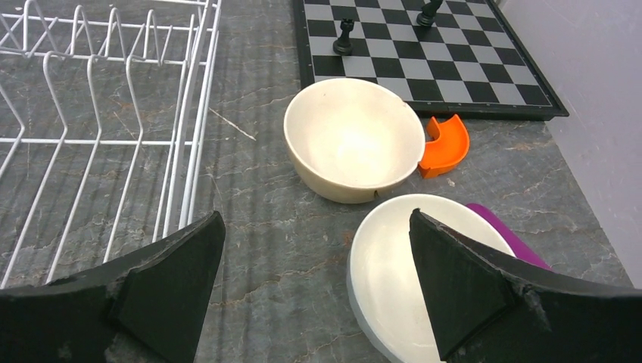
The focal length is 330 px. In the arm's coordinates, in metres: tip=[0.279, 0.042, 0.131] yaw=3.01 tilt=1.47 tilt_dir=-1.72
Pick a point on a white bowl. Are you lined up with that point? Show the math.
White bowl: at (355, 138)
Going straight down, the gripper lands at: (297, 292)
Gap right in the image ≈ 0.050 m
Gap up in the image ≈ 0.143 m
Image right, in the arm's axes = (cos(yaw), sin(yaw)) = (cos(3.01), sin(3.01)) = (-0.991, 0.131)
Image up, in the arm's axes = (-sin(yaw), cos(yaw)) = (-0.131, -0.991)
Move = gap right × image right + gap up × image up = 0.050 × (-0.991, 0.131) + 0.143 × (-0.131, -0.991) = (-0.068, -0.135) m
Target = tip + move = (0.279, 0.042) + (-0.068, -0.135) = (0.211, -0.093) m
Length of the move = √((-0.068)² + (-0.135)²) = 0.151 m
Lined up (within 0.02 m)? 0.151 ≥ 0.02, so no
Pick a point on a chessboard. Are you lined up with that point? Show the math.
Chessboard: at (456, 66)
Going straight down, the gripper lands at: (297, 292)
Gap right in the image ≈ 0.184 m
Gap up in the image ≈ 0.271 m
Image right, in the arm's axes = (cos(yaw), sin(yaw)) = (cos(3.01), sin(3.01)) = (-0.991, 0.131)
Image up, in the arm's axes = (-sin(yaw), cos(yaw)) = (-0.131, -0.991)
Move = gap right × image right + gap up × image up = 0.184 × (-0.991, 0.131) + 0.271 × (-0.131, -0.991) = (-0.218, -0.244) m
Target = tip + move = (0.279, 0.042) + (-0.218, -0.244) = (0.061, -0.202) m
Length of the move = √((-0.218)² + (-0.244)²) = 0.327 m
Lined up (within 0.02 m)? 0.327 ≥ 0.02, so no
